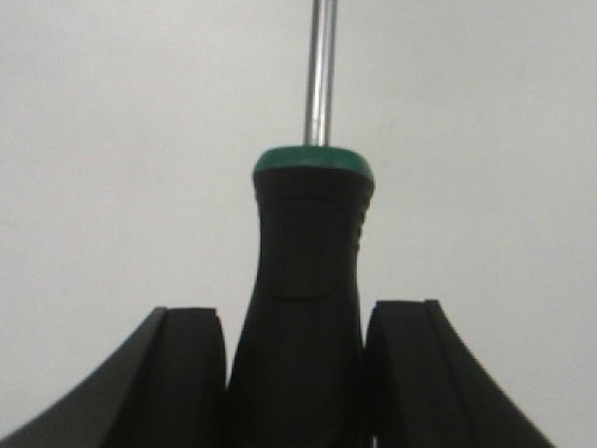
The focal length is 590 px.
the spot at (105, 333)-the spot at (316, 376) closer to camera:
the spot at (316, 376)
farther item, the spot at (412, 339) vs the spot at (589, 134):
the spot at (589, 134)
the spot at (469, 208) minus the spot at (169, 359) depth:
208 millimetres
measured depth of the spot at (420, 430):
74 millimetres
